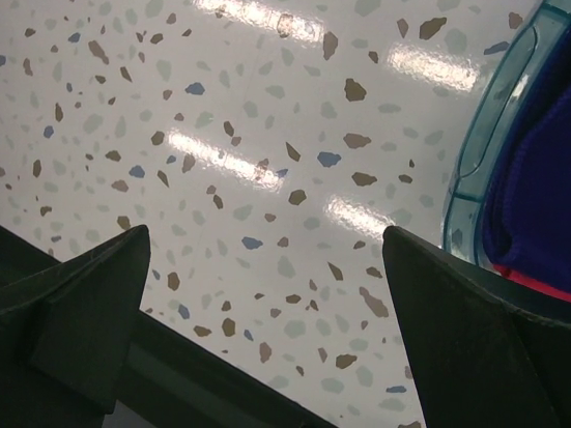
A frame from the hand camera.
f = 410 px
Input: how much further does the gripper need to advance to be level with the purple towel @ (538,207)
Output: About 6.9 cm.
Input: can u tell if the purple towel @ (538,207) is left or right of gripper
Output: Right.
